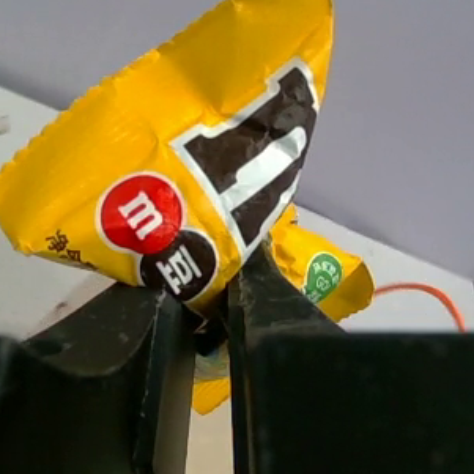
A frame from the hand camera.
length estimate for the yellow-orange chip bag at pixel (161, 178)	6.6 cm.
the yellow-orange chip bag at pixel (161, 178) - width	4.1 cm.
